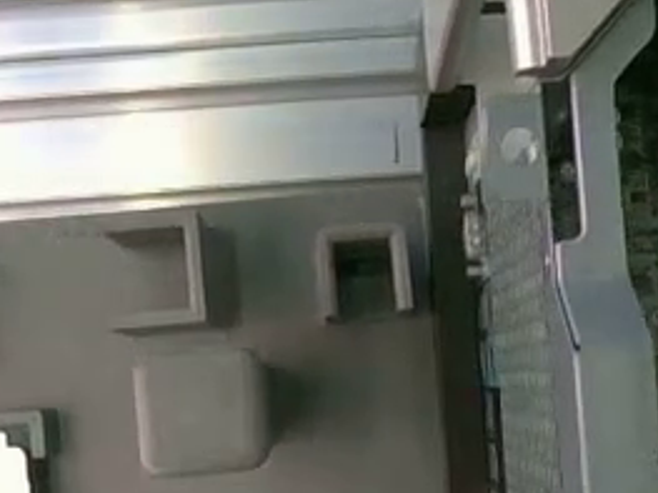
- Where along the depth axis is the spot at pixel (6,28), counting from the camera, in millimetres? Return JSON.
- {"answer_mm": 394}
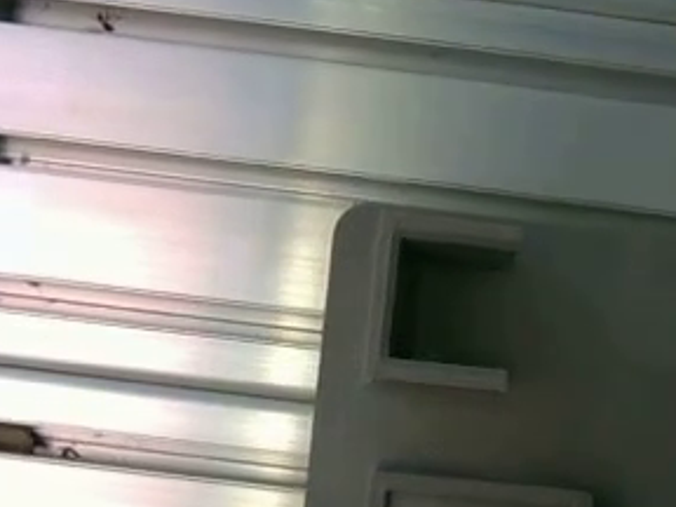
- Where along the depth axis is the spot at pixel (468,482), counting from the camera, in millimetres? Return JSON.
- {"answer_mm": 235}
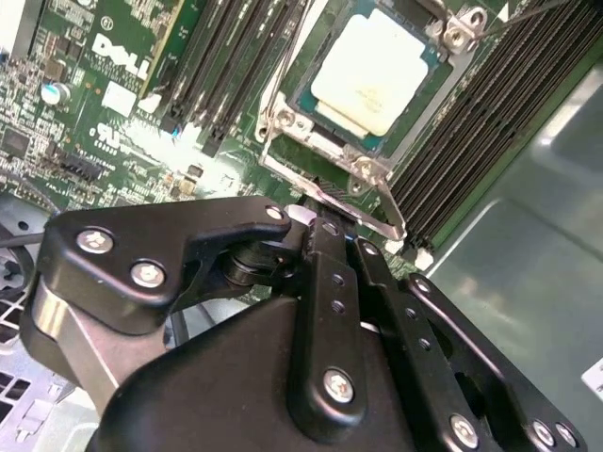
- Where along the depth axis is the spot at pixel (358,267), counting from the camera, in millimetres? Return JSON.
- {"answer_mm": 125}
